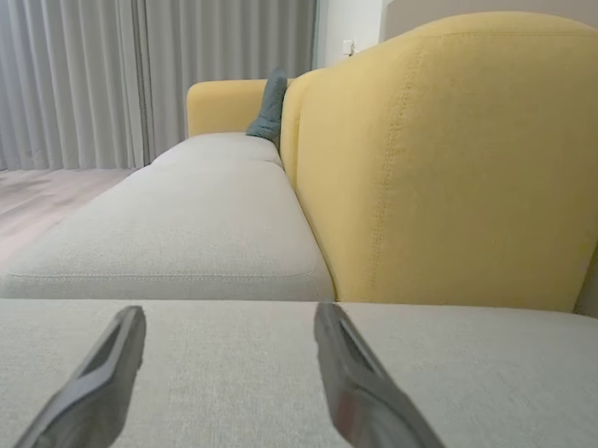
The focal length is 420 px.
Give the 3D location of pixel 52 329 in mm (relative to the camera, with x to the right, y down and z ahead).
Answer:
(-240, 101, 367)

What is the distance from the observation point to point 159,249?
2.188ft

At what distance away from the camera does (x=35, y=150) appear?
11.882 feet

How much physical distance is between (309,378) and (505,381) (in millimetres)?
153

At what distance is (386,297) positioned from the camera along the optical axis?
0.61m

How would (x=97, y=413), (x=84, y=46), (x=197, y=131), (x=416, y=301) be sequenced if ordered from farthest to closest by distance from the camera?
(x=84, y=46)
(x=197, y=131)
(x=416, y=301)
(x=97, y=413)

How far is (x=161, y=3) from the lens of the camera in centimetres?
351.8

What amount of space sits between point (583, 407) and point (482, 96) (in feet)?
1.15

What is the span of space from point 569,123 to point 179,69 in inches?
140.99

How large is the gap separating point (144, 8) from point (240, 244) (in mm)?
3527

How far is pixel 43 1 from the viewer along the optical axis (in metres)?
3.35

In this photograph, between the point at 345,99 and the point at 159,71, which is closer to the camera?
the point at 345,99

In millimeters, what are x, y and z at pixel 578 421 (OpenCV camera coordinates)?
(192, 137, 304)

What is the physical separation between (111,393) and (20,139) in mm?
4376

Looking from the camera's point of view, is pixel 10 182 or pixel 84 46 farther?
pixel 84 46

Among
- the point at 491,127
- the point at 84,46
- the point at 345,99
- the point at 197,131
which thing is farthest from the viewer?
the point at 84,46

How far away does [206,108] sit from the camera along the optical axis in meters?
2.88

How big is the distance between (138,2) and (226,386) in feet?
12.89

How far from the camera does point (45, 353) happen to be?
32.0cm

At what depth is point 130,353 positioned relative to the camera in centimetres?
8.6

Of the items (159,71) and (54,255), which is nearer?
(54,255)

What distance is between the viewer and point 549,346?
413mm

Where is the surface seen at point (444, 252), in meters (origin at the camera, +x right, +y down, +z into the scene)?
(0.185, 0.039, 0.584)
